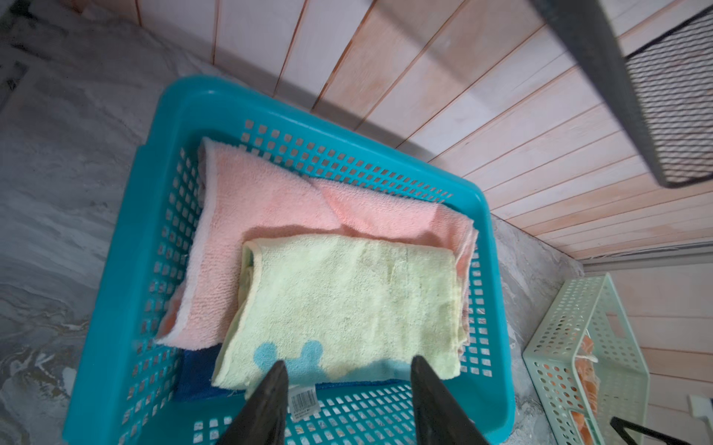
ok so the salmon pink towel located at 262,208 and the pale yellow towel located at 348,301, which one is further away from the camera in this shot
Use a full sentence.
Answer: Of the two, the salmon pink towel located at 262,208 and the pale yellow towel located at 348,301, the farther is the pale yellow towel.
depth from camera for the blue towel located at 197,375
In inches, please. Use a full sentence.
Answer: The blue towel located at 197,375 sits 7.7 inches from the camera.
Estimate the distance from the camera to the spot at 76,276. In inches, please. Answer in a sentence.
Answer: The distance between the camera and the spot at 76,276 comes out to 7.6 inches.
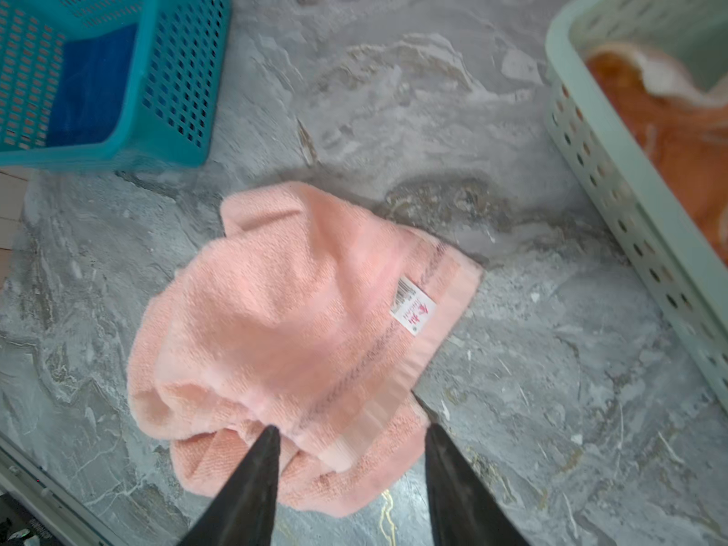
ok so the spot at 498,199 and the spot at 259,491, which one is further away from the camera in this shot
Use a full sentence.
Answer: Of the two, the spot at 498,199 and the spot at 259,491, the farther is the spot at 498,199.
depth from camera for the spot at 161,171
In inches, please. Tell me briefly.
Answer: The spot at 161,171 sits 14.0 inches from the camera.
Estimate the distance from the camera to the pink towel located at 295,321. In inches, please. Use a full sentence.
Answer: The distance between the camera and the pink towel located at 295,321 comes out to 9.0 inches.
